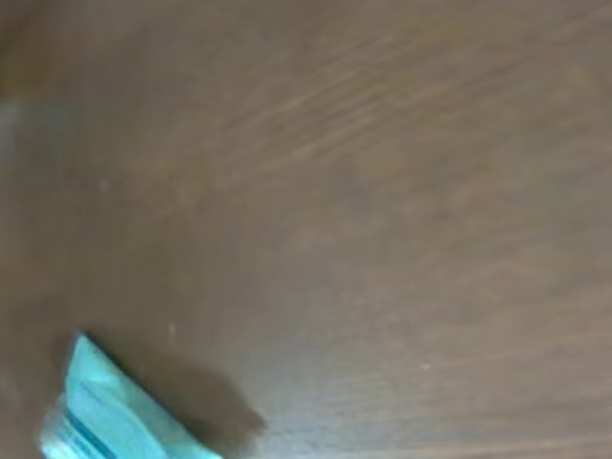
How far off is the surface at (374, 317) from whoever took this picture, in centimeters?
29.5

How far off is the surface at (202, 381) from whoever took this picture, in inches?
14.0

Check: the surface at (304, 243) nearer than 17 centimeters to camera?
Nope.

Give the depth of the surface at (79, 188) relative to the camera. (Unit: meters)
0.369

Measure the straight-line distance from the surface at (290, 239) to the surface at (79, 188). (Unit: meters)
0.142

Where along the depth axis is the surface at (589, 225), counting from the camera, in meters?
0.244

